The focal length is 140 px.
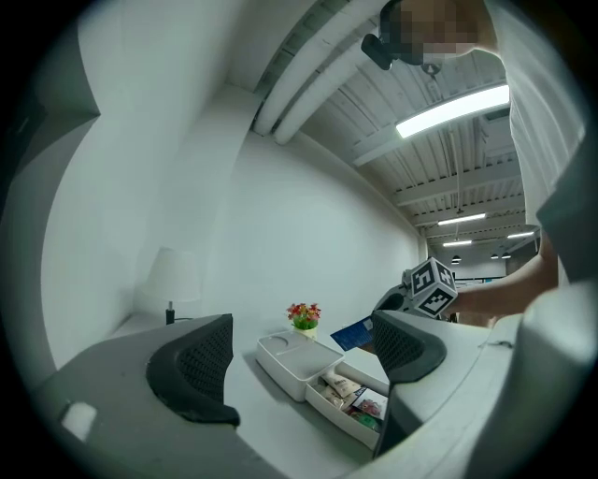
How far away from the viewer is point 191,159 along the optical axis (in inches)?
26.64

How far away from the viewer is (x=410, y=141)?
1.493 meters

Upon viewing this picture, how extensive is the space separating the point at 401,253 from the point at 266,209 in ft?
10.629

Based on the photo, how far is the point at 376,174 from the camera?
2367 millimetres

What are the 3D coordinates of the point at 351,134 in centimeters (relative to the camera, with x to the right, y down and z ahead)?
(70.9, -150.1, 165.2)

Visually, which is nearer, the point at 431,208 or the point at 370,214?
the point at 370,214

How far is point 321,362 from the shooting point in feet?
1.124

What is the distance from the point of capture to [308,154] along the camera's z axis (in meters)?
1.554

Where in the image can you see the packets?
(351, 396)

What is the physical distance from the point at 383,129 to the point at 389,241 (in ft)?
6.515

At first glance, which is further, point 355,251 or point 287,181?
point 355,251

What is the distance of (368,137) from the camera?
1.619 metres

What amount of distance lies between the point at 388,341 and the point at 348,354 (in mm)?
646

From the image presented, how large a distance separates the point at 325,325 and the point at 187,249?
148.4 centimetres

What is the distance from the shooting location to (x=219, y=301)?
35.12 inches

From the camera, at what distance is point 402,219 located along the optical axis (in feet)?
10.530

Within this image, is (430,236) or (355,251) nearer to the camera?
(355,251)

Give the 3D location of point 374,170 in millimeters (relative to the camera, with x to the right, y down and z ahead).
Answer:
(1352, -1301, 2299)
